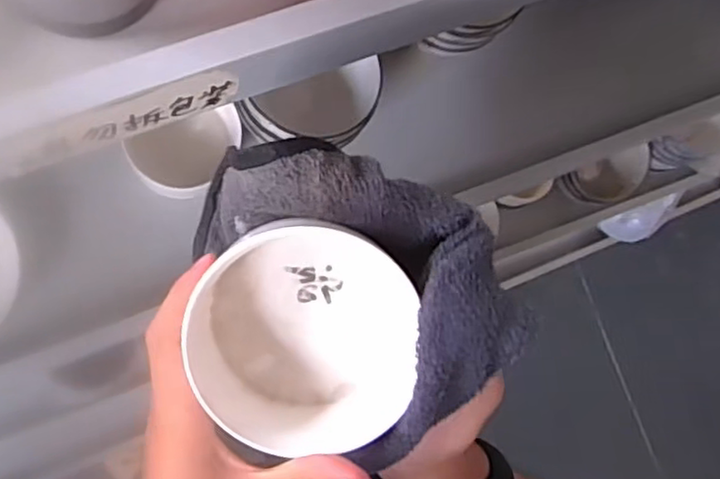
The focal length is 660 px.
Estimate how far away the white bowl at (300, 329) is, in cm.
30.5
